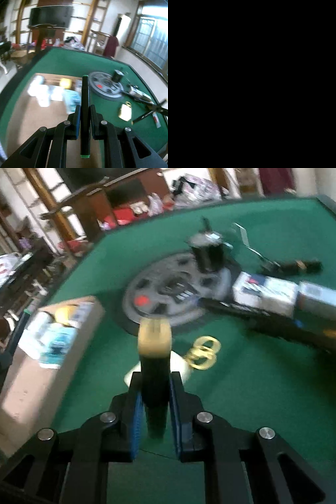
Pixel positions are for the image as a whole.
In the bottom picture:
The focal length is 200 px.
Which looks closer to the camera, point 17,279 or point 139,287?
point 139,287

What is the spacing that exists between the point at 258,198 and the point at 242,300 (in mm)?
484

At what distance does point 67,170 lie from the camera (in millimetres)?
1542

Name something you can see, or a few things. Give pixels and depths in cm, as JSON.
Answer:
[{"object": "tray", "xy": [32, 385], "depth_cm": 30.3}, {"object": "yellow cap", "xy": [154, 337], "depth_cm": 8.6}, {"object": "grey disc", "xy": [165, 292], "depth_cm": 33.5}, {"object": "black cylinder", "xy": [208, 253], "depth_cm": 29.7}]

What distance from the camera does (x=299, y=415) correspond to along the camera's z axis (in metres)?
0.155

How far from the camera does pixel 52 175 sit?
1670 millimetres

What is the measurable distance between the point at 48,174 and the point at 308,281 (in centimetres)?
296.6

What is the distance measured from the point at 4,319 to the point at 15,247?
1.204 meters

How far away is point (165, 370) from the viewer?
9.4 cm

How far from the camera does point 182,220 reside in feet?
1.736

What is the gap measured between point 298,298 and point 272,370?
9.4cm

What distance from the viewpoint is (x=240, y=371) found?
8.20 inches

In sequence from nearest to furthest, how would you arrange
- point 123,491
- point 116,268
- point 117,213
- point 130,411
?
point 130,411, point 123,491, point 116,268, point 117,213

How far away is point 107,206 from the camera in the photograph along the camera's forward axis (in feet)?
6.617

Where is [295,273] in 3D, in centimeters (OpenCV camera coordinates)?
(19.4, -9.2, 25.4)

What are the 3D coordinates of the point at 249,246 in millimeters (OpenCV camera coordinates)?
(156, -166, 337)

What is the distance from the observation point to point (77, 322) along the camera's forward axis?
0.315m

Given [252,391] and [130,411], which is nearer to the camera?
[130,411]
